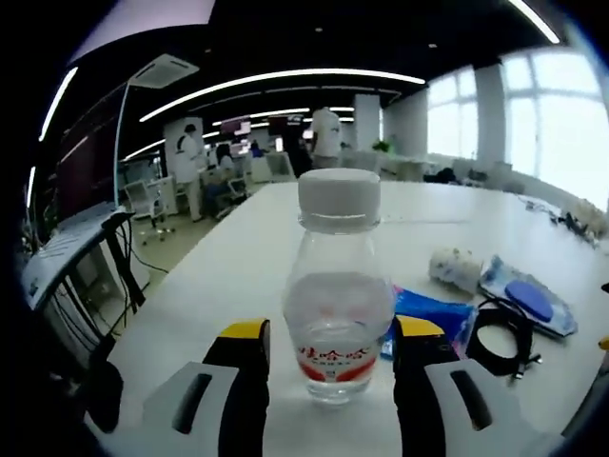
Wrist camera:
Prompt: Report the depth value at the white tabletop located at (247,266).
Response: about 13.1 inches

Prompt: dist the white tabletop located at (247,266) to the surface at (319,188)?
Response: about 12.0 inches

Prompt: Estimate the true distance between the surface at (357,305) and the surface at (461,107).
Response: about 160.4 inches

